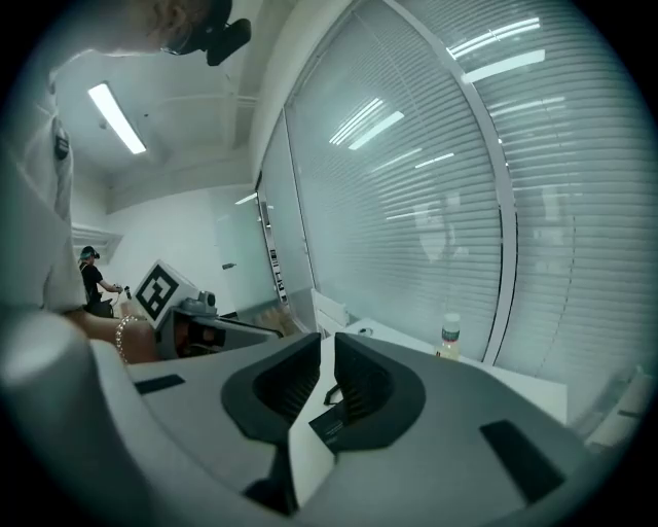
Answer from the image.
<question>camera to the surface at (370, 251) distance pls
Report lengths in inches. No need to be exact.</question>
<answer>The distance between the lens and the surface at (370, 251) is 26 inches.</answer>
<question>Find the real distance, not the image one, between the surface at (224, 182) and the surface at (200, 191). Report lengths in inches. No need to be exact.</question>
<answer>The estimated distance from the surface at (200, 191) to the surface at (224, 182) is 20 inches.</answer>
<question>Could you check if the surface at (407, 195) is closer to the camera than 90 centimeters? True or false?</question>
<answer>true</answer>
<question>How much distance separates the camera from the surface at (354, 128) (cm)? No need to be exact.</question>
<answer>The range from the camera to the surface at (354, 128) is 53 centimeters.</answer>
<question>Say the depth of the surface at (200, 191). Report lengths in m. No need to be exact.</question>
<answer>From where the picture was taken, the surface at (200, 191) is about 2.33 meters away.</answer>
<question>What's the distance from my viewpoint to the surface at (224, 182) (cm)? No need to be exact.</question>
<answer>The estimated depth of the surface at (224, 182) from the camera is 256 centimeters.</answer>
